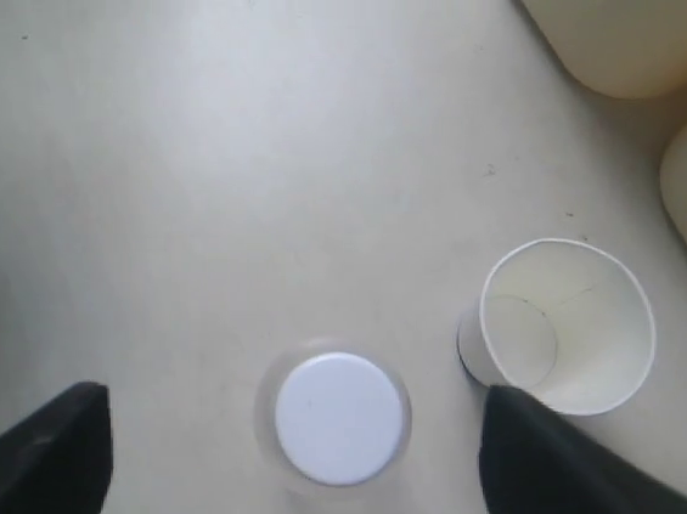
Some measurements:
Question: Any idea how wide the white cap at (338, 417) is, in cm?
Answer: 3.8 centimeters

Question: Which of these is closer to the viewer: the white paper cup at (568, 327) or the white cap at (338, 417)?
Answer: the white cap

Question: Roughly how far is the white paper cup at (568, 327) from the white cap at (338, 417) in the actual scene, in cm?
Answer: 19.2 centimeters

